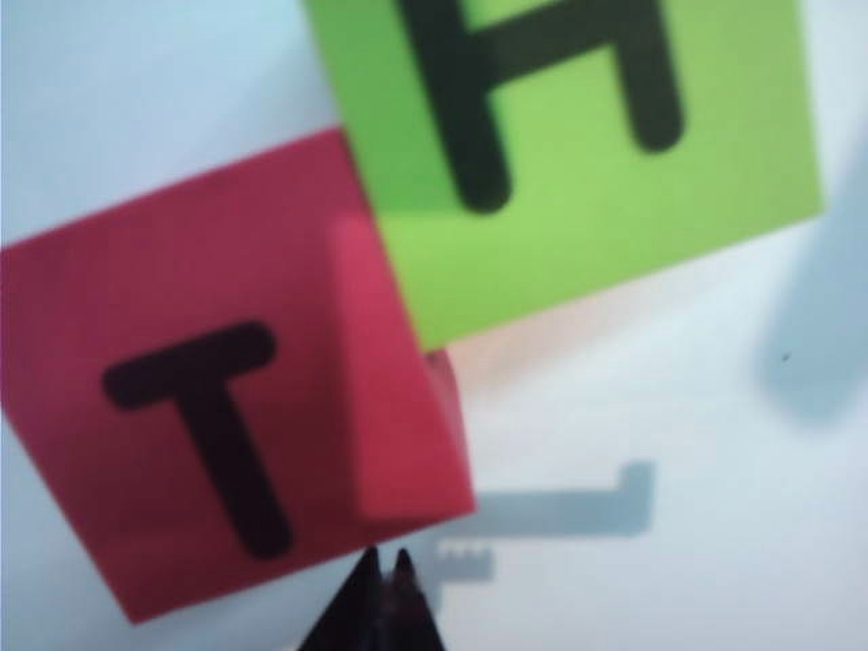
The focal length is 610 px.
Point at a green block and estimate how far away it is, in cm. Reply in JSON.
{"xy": [601, 209], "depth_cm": 7.4}
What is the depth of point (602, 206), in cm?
7.4
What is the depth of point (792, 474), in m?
0.143
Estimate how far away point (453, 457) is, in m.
0.082
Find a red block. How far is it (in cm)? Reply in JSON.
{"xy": [227, 406], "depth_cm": 7.8}
